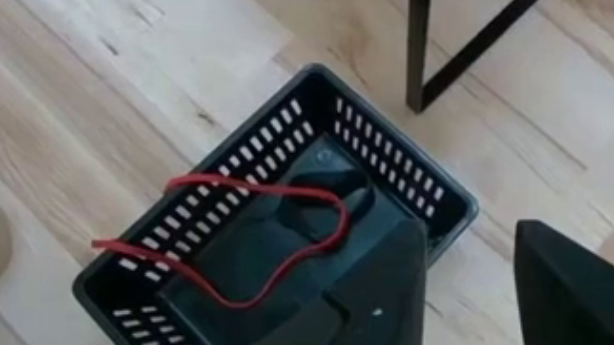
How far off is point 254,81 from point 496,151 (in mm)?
149

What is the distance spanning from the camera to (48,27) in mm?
404

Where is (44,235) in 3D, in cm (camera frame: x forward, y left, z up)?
(36.6, 14.0, -3.3)

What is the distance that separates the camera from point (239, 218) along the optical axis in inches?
13.74

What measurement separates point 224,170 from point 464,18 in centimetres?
17.4

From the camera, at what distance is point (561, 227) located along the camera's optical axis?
0.326m

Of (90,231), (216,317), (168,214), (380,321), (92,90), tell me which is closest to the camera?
(380,321)

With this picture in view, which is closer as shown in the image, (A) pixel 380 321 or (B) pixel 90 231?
(A) pixel 380 321

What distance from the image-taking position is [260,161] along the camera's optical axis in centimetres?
33.1

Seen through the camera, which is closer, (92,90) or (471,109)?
(471,109)

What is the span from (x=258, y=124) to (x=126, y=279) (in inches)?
3.81

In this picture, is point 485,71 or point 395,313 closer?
point 395,313

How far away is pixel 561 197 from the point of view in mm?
331

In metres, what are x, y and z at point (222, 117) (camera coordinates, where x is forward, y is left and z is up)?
(0.372, 0.048, 0.033)

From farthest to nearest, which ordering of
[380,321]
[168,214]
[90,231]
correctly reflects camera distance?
[90,231], [168,214], [380,321]

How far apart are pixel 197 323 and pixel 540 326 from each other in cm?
27.2

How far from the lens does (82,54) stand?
395 millimetres

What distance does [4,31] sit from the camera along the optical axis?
1.335 feet

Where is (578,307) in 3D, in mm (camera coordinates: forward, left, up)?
(70, -32, -16)

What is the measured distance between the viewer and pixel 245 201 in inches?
13.60

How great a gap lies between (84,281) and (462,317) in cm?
18.2

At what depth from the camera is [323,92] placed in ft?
1.059

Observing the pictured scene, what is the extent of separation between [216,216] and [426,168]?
114 millimetres
